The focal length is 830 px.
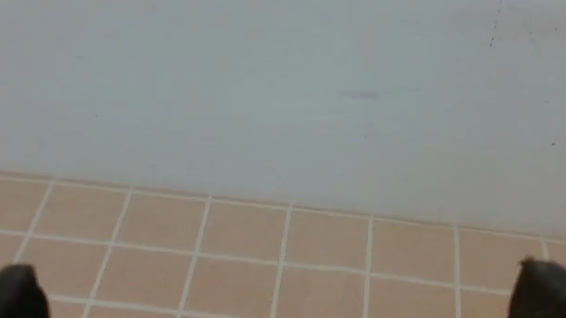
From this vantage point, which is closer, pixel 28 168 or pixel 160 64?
pixel 160 64

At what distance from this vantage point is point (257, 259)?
46.8 cm

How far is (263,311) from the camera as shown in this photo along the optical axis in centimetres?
44.0

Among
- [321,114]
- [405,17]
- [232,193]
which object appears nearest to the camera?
[405,17]

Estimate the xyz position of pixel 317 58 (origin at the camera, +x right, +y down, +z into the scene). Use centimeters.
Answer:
(1.8, -5.2, 42.5)

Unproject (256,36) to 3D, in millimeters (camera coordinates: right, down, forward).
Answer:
(-13, -62, 420)

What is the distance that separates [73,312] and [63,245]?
4.8cm

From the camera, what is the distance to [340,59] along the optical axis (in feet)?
1.39

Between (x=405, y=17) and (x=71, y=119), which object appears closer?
(x=405, y=17)

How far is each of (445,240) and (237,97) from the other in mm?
147

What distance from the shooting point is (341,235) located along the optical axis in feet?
1.59

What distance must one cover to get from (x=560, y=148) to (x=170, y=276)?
0.22m

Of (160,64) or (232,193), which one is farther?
(232,193)

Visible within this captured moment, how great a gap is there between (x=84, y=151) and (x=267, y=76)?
0.13m

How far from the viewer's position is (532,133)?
1.455 feet

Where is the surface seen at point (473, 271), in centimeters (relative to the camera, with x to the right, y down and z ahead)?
(10.5, 6.2, 46.7)

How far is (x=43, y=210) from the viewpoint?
1.605 feet

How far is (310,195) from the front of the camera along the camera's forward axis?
49.6 centimetres

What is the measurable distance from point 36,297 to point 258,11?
314 mm

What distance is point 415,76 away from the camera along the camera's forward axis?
425 mm

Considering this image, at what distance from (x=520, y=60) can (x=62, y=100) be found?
0.815 ft

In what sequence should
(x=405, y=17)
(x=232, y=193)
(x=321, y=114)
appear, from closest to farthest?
(x=405, y=17) → (x=321, y=114) → (x=232, y=193)

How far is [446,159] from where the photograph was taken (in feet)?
1.52
